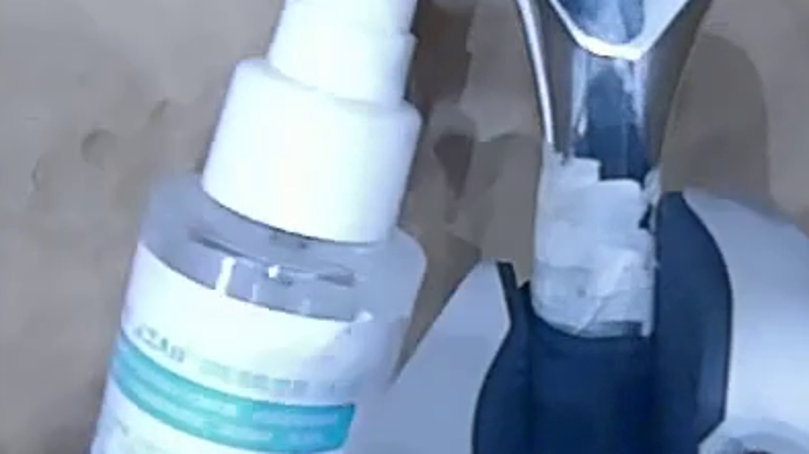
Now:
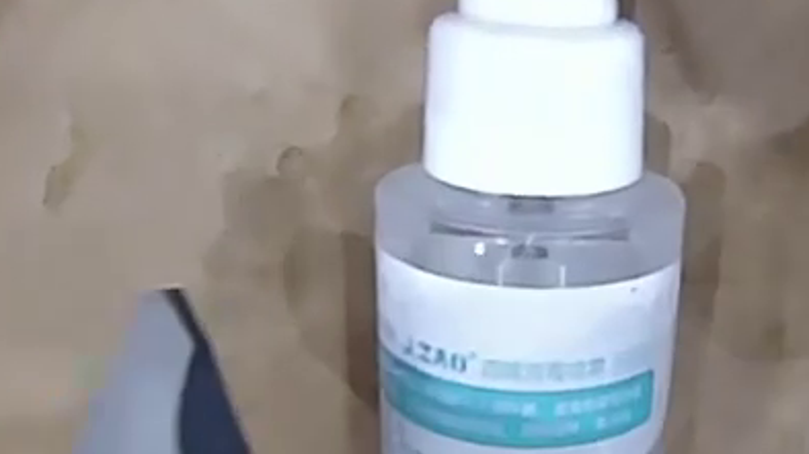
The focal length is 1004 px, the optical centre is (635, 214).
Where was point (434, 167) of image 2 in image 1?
[209, 185]
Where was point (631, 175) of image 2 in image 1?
[379, 234]
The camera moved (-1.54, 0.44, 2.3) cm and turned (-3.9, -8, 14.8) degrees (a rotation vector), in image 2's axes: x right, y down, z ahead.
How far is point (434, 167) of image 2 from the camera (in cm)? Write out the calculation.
Same point in image 1: (209, 185)
Lens distortion: small
Without the rotation = (209, 185) rotated by (3.9, 8, -14.8) degrees = (362, 207)
Parallax in x = 362 - 434 = -72 px
Pixels from centre = 362 - 635 = -273 px
Depth = (focal length × move right - pixels from centre × move ahead) / parallax = (1004 × (-1.54) - (-273) × 2.3) / (-72) = (-1546.16 - (-627.9)) / (-72) = -918.26 / (-72) = 12.8 cm
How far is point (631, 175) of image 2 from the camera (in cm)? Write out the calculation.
Same point in image 1: (379, 234)
Lens distortion: small
Without the rotation = (379, 234) rotated by (3.9, 8, -14.8) degrees = (527, 212)
Parallax in x = 527 - 631 = -104 px
Pixels from centre = 527 - 635 = -108 px
Depth = (focal length × move right - pixels from centre × move ahead) / parallax = (1004 × (-1.54) - (-108) × 2.3) / (-104) = (-1546.16 - (-248.4)) / (-104) = -1297.76 / (-104) = 12.5 cm
